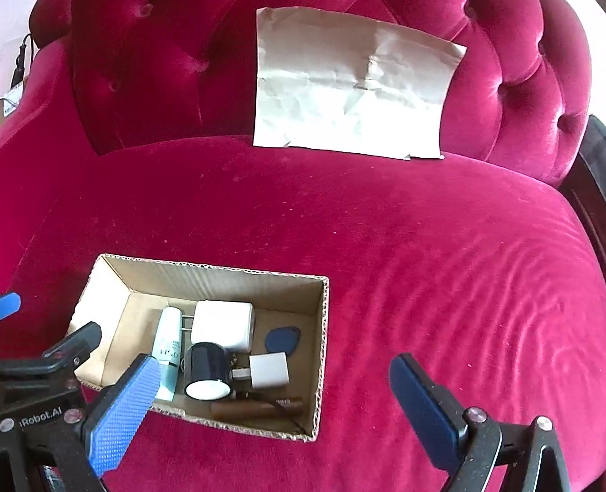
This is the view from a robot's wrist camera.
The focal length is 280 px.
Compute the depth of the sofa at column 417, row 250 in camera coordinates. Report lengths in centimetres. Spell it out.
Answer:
Thirty centimetres.
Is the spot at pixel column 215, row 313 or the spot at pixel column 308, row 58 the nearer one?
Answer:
The spot at pixel column 215, row 313.
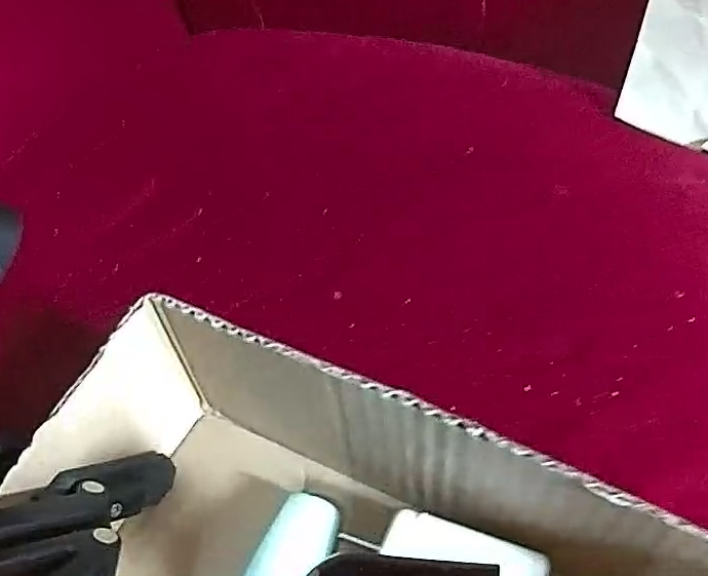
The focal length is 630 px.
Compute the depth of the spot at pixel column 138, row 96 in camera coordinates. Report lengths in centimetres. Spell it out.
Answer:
Forty-two centimetres.
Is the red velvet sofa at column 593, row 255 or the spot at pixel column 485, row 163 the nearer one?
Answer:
The red velvet sofa at column 593, row 255.
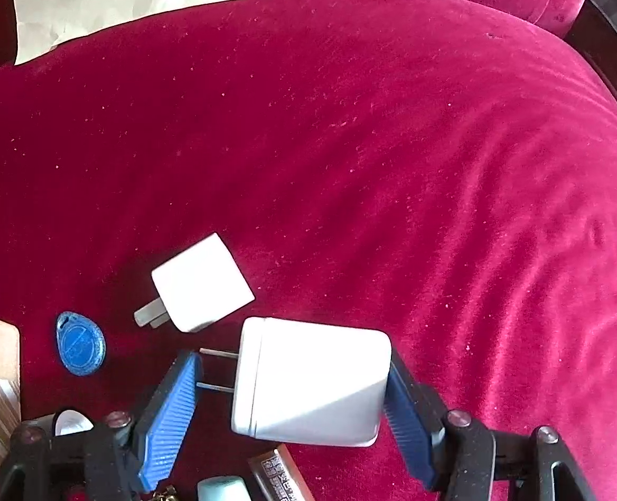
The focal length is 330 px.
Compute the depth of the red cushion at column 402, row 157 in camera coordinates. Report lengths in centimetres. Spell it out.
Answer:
Fifteen centimetres.
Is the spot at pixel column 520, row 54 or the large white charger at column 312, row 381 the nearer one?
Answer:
The large white charger at column 312, row 381.
